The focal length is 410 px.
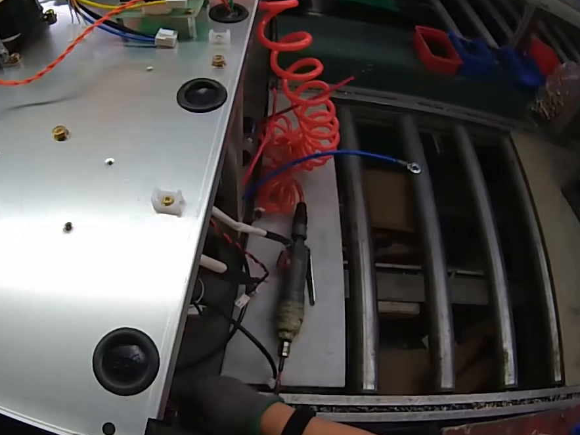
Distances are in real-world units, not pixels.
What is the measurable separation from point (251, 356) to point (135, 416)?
437 millimetres

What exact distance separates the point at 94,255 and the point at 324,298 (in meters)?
0.489

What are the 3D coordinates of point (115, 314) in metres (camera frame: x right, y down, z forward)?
(-0.077, 0.042, 0.163)

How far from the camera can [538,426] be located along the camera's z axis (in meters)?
0.554

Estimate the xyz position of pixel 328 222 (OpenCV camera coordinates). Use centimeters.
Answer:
(6.6, 0.8, 70.0)

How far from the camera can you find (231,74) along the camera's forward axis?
0.811 feet

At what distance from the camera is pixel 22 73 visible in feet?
0.820

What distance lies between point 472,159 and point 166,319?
0.866 m

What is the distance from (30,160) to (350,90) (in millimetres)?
792

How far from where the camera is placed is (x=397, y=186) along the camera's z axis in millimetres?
1227

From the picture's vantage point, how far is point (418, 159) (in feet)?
2.678

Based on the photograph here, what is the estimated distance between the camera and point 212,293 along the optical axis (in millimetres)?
548

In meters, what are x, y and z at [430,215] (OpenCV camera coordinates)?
(0.277, -0.012, 0.762)

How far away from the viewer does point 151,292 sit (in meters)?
0.171

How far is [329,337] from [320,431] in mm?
225

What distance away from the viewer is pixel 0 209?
0.183 m

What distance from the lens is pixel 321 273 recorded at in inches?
25.69
